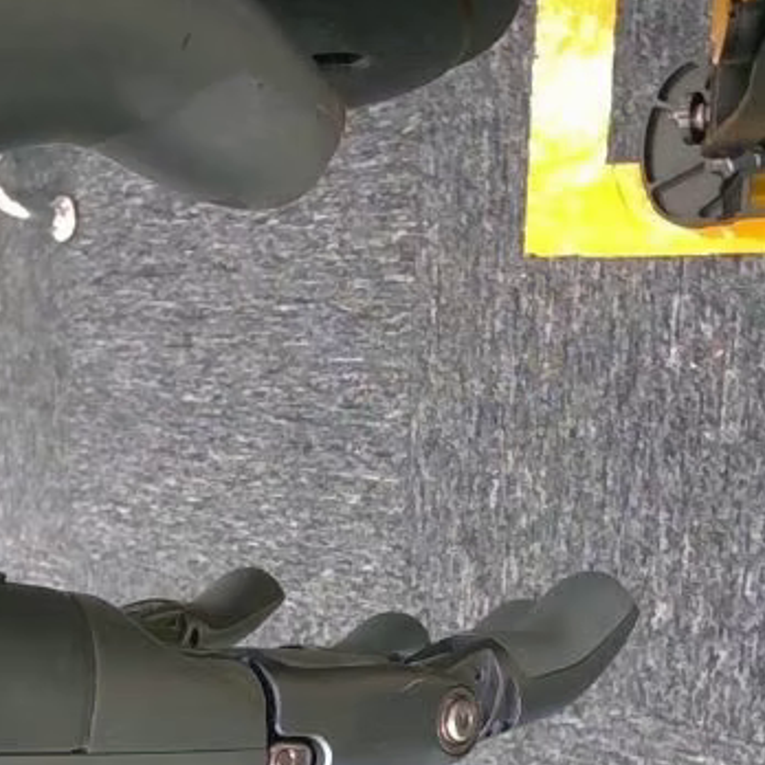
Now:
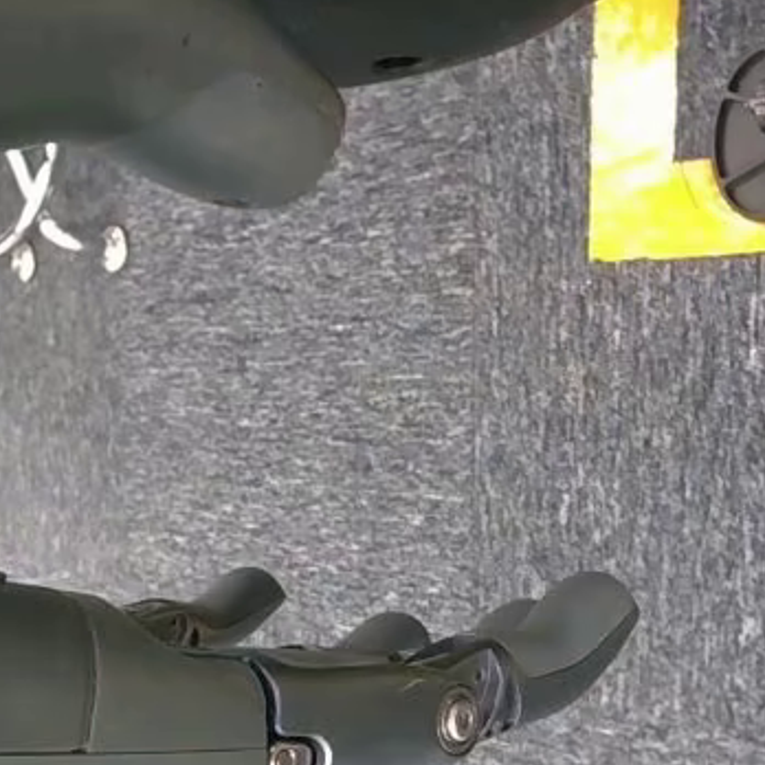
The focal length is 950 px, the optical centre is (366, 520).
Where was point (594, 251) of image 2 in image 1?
[529, 246]
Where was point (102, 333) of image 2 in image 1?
[49, 302]
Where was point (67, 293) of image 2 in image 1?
[14, 261]
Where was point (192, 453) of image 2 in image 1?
[136, 426]
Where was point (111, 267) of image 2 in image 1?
[59, 236]
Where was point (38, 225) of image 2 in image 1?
out of view
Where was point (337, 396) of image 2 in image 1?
[280, 376]
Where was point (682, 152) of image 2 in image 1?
[614, 155]
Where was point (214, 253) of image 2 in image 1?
[163, 228]
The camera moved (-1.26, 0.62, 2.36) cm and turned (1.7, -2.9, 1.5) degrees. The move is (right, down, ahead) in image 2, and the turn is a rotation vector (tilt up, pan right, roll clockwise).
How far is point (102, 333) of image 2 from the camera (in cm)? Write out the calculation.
Same point in image 1: (49, 302)
Lens distortion: small
Corrected for the turn = (49, 302) rotated by (-1.7, 2.9, -1.5) degrees = (98, 342)
Parallax in y = 342 - 333 = 9 px, too small to triangulate
Depth by eye ≈ 112.5 cm
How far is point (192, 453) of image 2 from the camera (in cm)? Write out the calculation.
Same point in image 1: (136, 426)
Lens distortion: small
Corrected for the turn = (136, 426) rotated by (-1.7, 2.9, -1.5) degrees = (185, 461)
Parallax in y = 461 - 453 = 8 px, too small to triangulate
Depth by eye ≈ 102.9 cm
